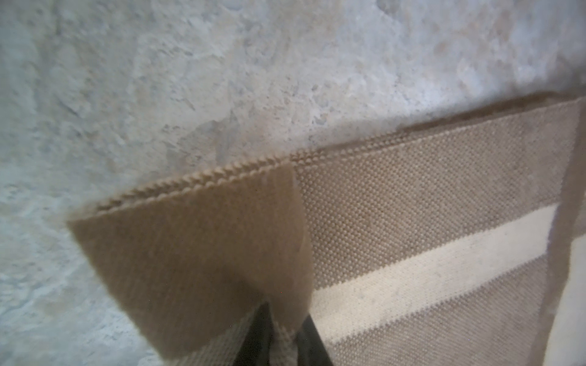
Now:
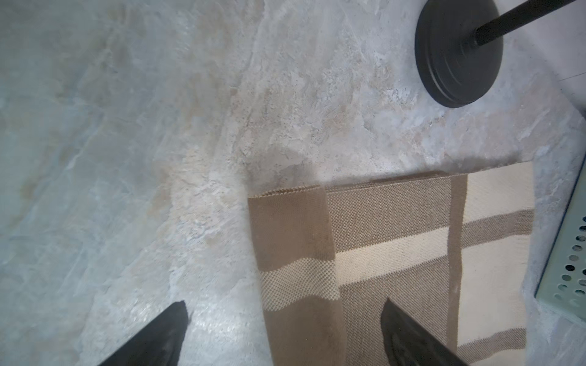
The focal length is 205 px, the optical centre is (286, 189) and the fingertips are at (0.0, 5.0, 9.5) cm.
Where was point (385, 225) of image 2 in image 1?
[431, 219]
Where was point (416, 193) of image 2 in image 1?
[502, 145]
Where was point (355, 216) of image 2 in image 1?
[369, 212]
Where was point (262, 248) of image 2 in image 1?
[143, 323]
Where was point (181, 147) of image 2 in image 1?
out of view
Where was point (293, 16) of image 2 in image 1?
out of view
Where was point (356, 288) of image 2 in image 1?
[373, 338]
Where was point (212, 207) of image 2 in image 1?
[32, 243]
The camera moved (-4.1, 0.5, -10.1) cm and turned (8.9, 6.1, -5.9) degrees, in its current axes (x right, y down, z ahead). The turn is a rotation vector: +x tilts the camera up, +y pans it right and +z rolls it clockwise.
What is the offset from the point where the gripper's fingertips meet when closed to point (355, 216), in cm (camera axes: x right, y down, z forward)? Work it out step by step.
Same point in image 1: (369, 212)
Lens distortion: small
Without the rotation = (369, 212) rotated by (-8.9, -6.1, 5.9) degrees = (342, 251)
Parallax in y = 251 − 216 = 35 px
Pixels from centre = 251 − 189 = 62 px
Depth = (focal length × move down − pixels from centre × move ahead) ÷ parallax = (205 × 0.5 − 62 × (-10.1)) ÷ 35 = (102.5 − (-626.2)) ÷ 35 = 728.7 ÷ 35 = 20.8 cm
Right of the camera = (x − centre x) × depth ÷ focal length = (355 − 286) × 20.8 ÷ 205 = 7.0 cm
Down from the camera = (y − centre y) × depth ÷ focal length = (216 − 189) × 20.8 ÷ 205 = 2.7 cm
From the fingertips = (right, down, depth) − fingertips = (7.0, 2.7, 20.8) − (0.0, 5.0, 9.5) = (7.0, -2.3, 11.3) cm
Between the fingers? no
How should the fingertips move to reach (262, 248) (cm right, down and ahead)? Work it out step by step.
Same point in image 1: (143, 323)
Lens distortion: small
Without the rotation = (143, 323) rotated by (-8.9, -6.1, 5.9) degrees = (67, 370)
Parallax in x = 67 − 262 = -195 px
Pixels from centre = 67 − 286 = -219 px
Depth = (focal length × move right − pixels from centre × move ahead) ÷ parallax = (205 × (-4.1) − (-219) × (-10.1)) ÷ (-195) = (-840.5 − 2211.9) ÷ (-195) = -3052.4 ÷ (-195) = 15.7 cm
Right of the camera ≈ -1.9 cm
Down from the camera ≈ 4.2 cm
From the fingertips = (right, down, depth) − fingertips = (-1.9, 4.2, 15.7) − (0.0, 5.0, 9.5) = (-1.9, -0.8, 6.2) cm
Between the fingers? no
